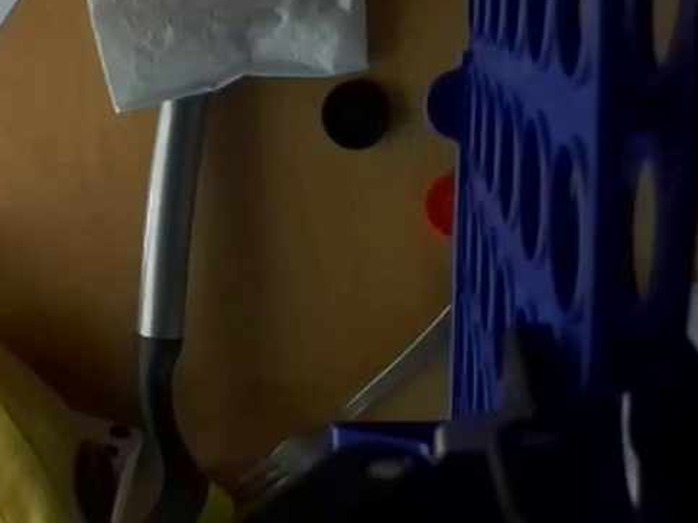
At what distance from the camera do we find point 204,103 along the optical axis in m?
0.473

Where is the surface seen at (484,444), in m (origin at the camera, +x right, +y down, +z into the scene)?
(0.017, 0.023, 0.133)

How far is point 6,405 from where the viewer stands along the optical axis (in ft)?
1.631

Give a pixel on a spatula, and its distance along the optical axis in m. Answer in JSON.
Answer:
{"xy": [172, 231], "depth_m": 0.483}

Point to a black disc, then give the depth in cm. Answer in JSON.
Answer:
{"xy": [357, 116], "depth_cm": 47.4}

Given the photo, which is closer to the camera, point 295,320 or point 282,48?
point 282,48

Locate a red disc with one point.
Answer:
(441, 204)

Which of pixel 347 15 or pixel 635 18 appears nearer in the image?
pixel 635 18

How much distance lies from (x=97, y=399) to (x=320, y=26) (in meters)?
0.227

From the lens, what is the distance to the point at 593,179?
139 mm

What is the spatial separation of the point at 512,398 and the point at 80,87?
389mm

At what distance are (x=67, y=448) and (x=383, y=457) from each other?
413 mm

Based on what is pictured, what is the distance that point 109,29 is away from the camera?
44.4cm

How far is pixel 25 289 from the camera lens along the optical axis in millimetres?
535

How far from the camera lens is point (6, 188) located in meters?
0.519

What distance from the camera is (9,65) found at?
0.499 metres

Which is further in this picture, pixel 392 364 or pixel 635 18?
pixel 392 364

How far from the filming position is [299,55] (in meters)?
0.456

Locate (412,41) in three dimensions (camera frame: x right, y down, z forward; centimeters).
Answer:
(2.8, -9.7, 46.6)

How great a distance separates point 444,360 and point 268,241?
4.02 inches
